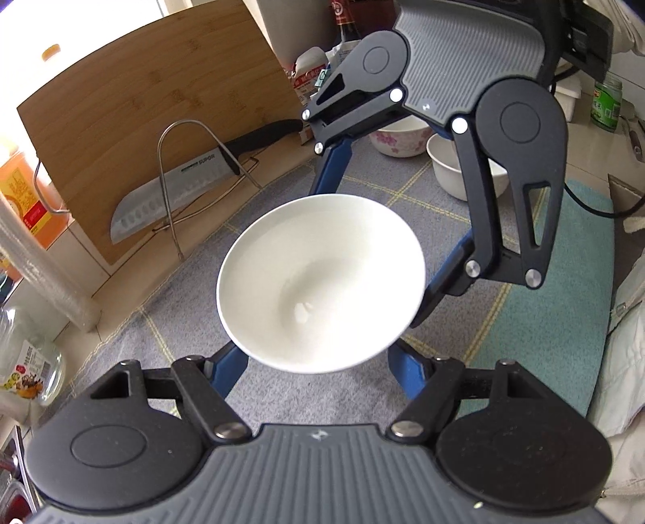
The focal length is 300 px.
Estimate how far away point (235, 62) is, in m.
0.333
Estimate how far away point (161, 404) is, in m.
0.228
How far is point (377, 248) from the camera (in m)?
0.171
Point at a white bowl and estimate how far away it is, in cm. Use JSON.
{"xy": [320, 282], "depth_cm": 18.5}
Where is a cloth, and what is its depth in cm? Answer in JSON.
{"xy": [281, 387], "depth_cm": 22.1}
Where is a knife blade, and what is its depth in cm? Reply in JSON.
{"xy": [144, 203], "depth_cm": 30.4}
